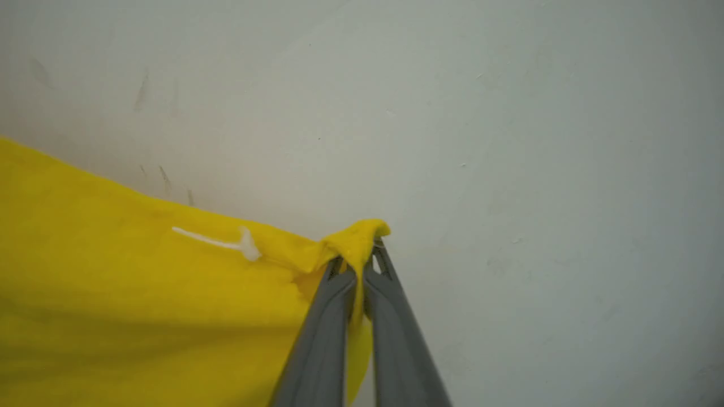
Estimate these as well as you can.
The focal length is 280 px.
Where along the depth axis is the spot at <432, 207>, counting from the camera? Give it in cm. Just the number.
22.0
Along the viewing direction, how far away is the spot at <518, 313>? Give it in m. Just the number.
0.276
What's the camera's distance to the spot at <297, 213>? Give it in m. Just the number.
0.212
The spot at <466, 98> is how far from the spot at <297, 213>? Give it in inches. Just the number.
5.8
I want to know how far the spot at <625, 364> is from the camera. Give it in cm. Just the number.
33.0
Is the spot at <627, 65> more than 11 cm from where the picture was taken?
yes
